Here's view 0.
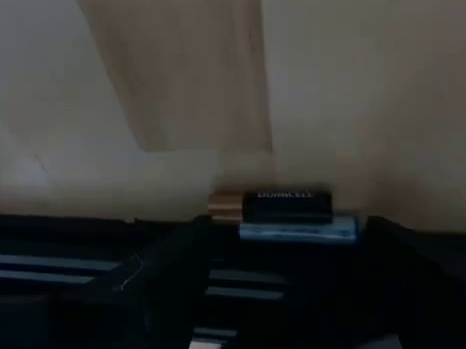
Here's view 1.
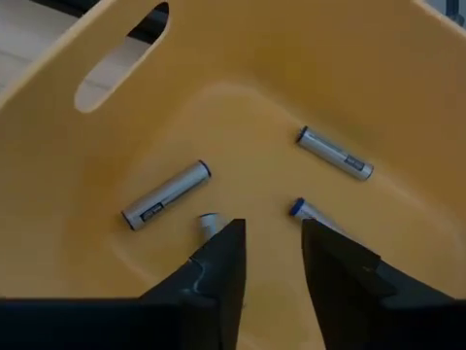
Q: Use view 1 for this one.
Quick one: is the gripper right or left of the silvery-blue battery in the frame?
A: right
